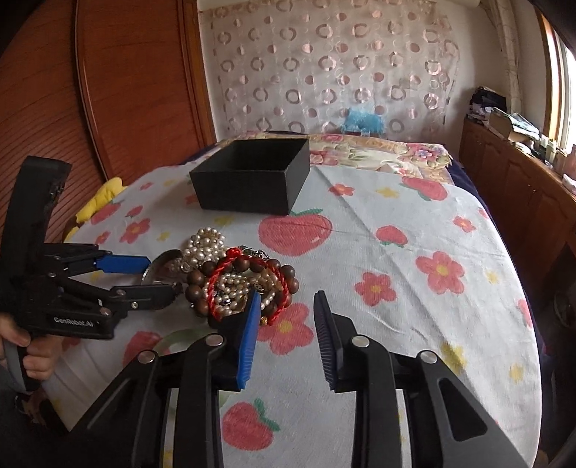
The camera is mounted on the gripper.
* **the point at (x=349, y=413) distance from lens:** 10.4 cm
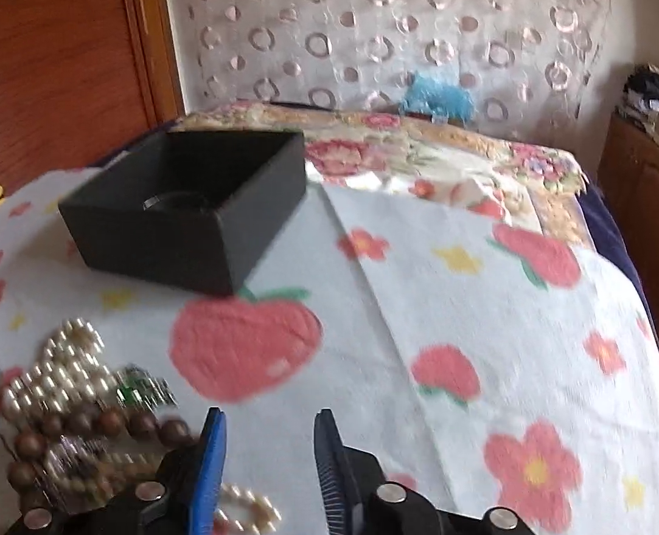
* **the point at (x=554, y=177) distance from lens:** 103.0 cm
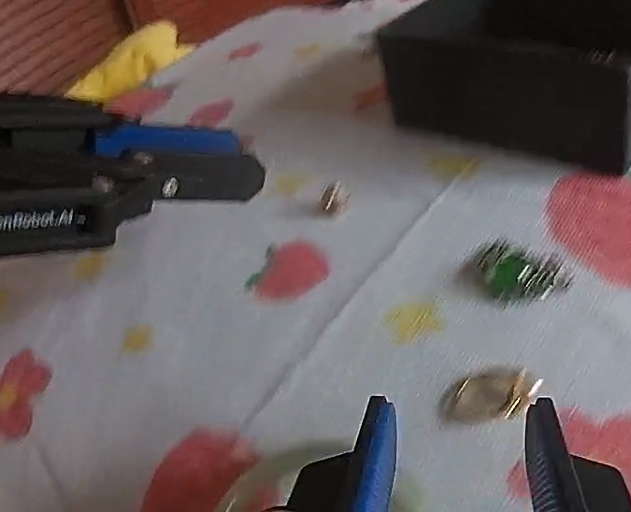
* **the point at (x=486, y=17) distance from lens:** 32.8 cm
